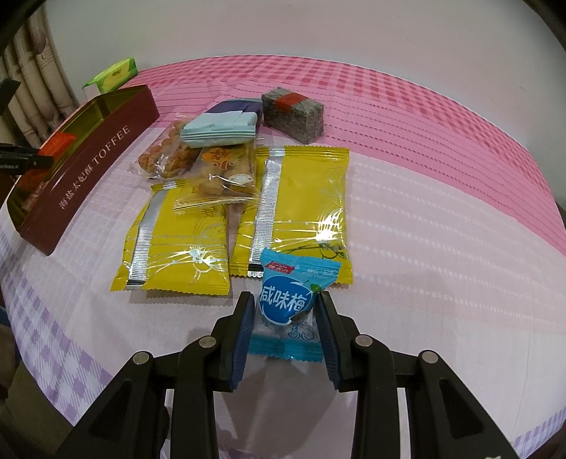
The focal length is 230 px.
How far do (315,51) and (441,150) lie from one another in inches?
12.38

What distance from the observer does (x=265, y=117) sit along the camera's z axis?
20.7cm

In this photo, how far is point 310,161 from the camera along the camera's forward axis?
0.151m

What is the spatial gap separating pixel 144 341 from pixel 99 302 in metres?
0.053

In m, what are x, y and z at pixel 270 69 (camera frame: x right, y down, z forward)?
(-0.021, -0.269, 0.312)

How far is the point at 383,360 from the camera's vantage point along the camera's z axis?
62 mm

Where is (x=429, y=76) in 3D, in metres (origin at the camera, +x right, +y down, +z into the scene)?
(0.280, -0.302, 0.295)

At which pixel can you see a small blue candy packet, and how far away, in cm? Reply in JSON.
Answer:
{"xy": [290, 304], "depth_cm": 10.0}

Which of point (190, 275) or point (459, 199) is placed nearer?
point (190, 275)

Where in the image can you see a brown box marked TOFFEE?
(86, 168)

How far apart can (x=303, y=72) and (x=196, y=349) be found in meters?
0.386

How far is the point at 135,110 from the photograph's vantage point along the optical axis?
8.03 inches

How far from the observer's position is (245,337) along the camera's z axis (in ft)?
0.277

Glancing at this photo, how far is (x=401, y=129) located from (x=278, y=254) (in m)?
0.216

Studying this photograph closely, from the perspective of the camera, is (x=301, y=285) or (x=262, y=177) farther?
(x=262, y=177)

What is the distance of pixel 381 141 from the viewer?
204mm

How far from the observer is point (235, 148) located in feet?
0.499

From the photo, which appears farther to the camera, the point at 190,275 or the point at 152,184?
the point at 152,184

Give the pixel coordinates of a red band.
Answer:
[290,101]

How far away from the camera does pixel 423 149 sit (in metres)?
0.202

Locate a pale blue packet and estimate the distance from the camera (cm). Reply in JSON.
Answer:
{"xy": [219, 128], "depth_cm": 14.5}
